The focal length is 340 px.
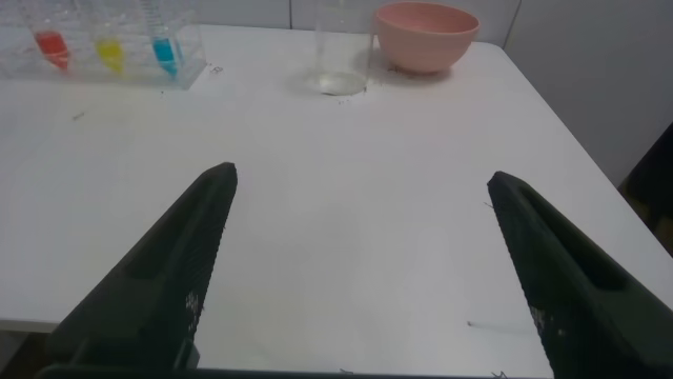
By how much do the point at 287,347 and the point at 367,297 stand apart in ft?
0.21

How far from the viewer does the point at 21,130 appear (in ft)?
1.22

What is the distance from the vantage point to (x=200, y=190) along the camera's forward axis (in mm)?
104

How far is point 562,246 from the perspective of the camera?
0.286 ft

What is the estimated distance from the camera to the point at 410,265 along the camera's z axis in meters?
0.26

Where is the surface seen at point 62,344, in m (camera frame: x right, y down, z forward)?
(-0.049, 0.027, 0.061)

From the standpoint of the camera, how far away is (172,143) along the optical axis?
1.180 feet

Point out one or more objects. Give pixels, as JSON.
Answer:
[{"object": "beaker", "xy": [340, 53]}]

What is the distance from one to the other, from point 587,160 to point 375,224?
0.859 feet

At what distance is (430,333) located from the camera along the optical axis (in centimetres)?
22.0

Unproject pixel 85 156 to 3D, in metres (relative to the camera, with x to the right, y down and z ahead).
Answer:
(-0.249, -0.037, 0.339)

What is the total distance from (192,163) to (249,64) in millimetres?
242

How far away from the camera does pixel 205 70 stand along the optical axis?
49.6cm

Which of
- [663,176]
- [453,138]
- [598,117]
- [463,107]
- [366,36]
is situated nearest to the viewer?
[453,138]

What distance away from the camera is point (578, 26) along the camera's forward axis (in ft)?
1.99

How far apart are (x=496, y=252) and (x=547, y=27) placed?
0.55 metres

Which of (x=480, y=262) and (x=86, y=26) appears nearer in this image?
(x=480, y=262)

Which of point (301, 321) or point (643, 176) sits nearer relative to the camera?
point (301, 321)
